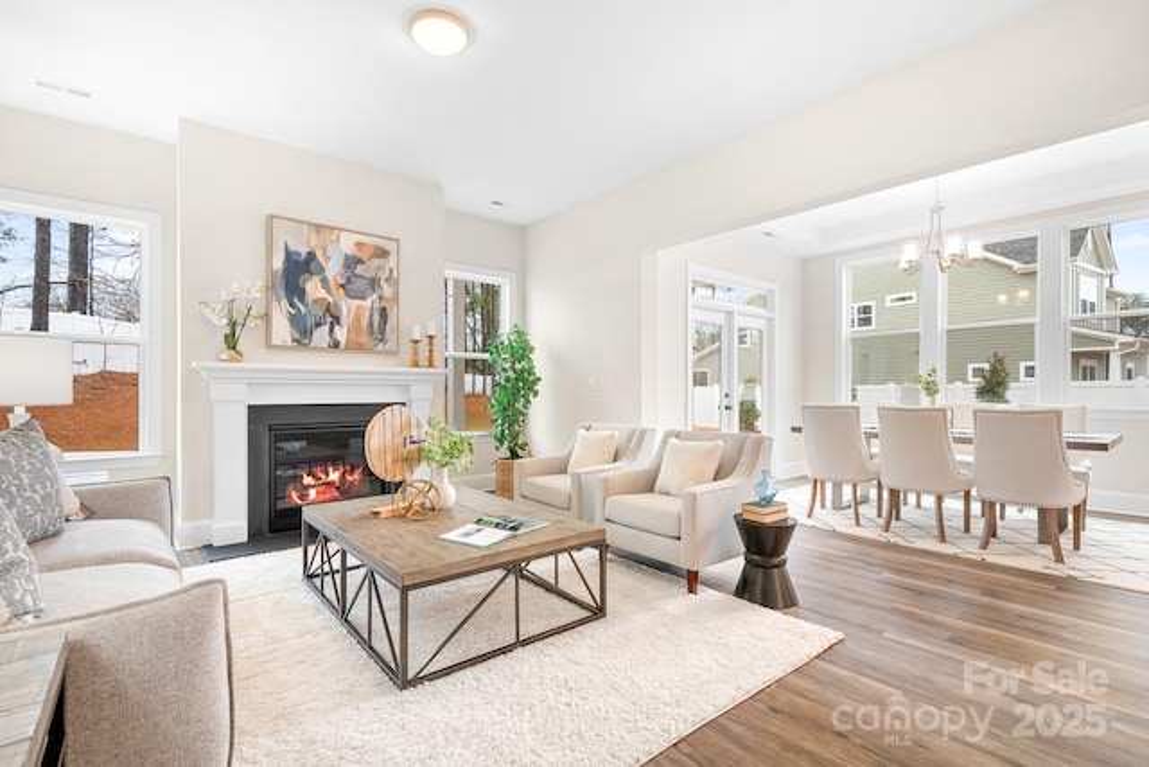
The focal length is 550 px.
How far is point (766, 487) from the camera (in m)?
2.809
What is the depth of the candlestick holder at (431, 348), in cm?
492.2
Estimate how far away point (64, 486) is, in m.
2.419
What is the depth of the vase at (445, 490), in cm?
284.8
